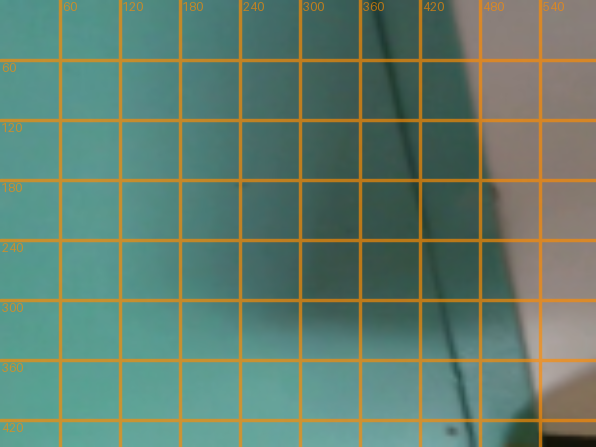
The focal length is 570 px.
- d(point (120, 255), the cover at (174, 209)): 0.9 in
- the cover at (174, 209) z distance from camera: 5.0 in
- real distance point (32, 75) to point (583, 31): 5.1 in
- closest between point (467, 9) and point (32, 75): point (467, 9)
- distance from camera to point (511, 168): 3.3 in
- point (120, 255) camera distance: 5.5 in
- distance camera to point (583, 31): 3.0 in
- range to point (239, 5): 4.3 in
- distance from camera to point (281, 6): 4.1 in
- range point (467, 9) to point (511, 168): 0.9 in
